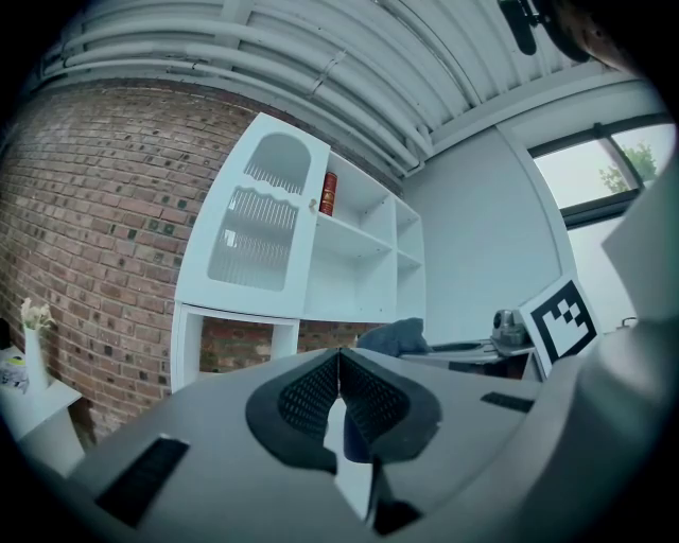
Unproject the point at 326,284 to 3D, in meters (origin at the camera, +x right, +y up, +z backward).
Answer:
(-0.060, -0.069, -0.746)

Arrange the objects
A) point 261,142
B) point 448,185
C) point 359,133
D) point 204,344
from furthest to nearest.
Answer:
point 448,185 > point 359,133 > point 204,344 > point 261,142

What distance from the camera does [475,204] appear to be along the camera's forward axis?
90.6 centimetres

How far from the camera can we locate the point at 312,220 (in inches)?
17.87

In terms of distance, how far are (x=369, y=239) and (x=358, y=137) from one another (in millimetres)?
970

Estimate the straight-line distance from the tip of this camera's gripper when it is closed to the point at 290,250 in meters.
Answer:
0.345

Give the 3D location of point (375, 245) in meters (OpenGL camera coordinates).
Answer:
(0.156, 0.106, -0.674)

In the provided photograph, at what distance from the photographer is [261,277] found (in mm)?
359

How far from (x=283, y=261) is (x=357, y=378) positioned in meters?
0.356

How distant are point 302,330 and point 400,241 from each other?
2.594ft

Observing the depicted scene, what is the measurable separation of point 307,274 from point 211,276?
229 mm

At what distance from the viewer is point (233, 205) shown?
0.339m

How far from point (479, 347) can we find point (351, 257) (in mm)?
721

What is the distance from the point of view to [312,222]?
452 millimetres

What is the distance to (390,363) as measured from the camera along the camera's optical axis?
8.4 centimetres

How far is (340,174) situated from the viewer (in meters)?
0.670

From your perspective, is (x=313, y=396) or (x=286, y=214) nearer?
(x=313, y=396)

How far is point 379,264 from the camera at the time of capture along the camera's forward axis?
738 mm

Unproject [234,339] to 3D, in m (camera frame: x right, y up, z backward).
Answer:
(-0.412, -0.277, -0.540)

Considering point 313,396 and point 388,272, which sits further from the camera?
point 388,272

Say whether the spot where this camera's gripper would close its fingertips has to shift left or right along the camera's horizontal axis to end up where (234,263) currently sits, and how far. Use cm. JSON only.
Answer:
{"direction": "left", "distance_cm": 24.6}

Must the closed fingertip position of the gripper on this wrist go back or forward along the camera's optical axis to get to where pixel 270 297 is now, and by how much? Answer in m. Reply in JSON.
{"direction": "forward", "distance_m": 0.248}

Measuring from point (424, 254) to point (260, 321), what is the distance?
1.239m

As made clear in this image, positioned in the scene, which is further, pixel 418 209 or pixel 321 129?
pixel 418 209

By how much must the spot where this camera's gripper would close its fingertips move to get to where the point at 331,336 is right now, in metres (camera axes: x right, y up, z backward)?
(-0.046, -0.292, -0.681)

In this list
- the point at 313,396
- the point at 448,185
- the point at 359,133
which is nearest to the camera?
the point at 313,396

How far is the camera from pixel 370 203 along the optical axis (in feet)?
2.769
